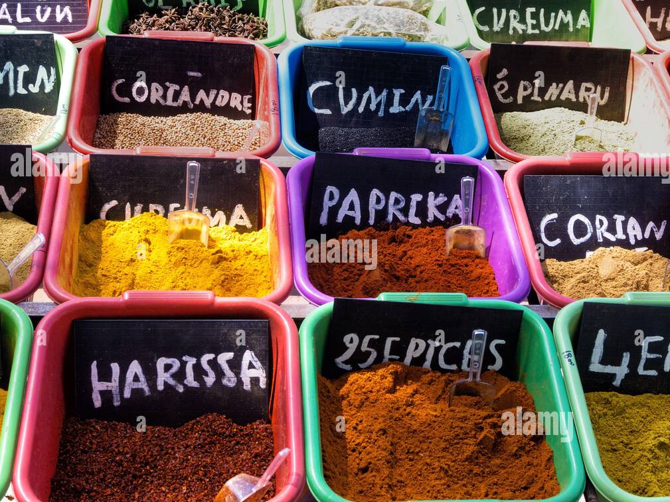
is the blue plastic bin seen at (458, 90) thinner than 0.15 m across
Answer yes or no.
No

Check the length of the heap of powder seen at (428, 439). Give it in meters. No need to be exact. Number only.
0.3

